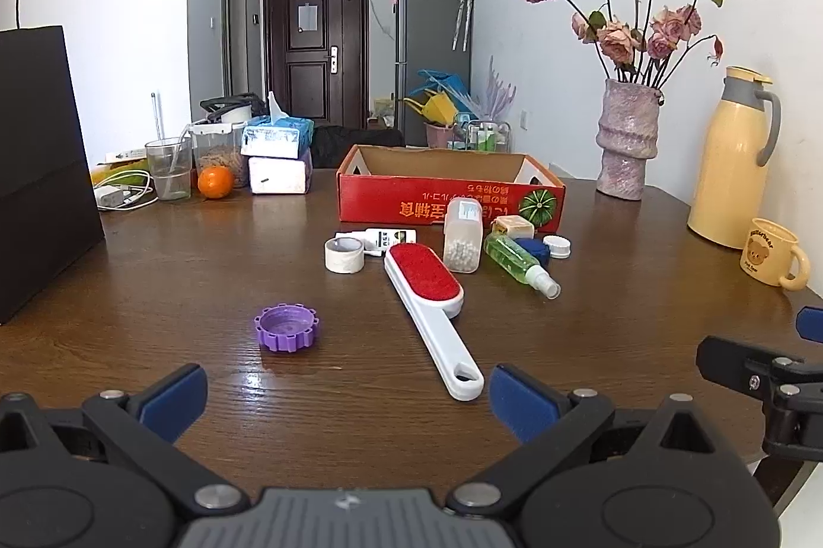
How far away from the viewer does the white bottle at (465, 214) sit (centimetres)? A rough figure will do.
48 cm.

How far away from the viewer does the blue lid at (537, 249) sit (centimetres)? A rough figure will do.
50 cm.

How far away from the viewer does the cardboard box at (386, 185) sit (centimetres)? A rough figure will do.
60 cm.

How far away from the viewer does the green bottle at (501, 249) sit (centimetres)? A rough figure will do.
49 cm.

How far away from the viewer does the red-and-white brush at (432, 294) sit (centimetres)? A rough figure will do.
39 cm.

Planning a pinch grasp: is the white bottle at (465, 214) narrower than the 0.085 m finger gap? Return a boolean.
True

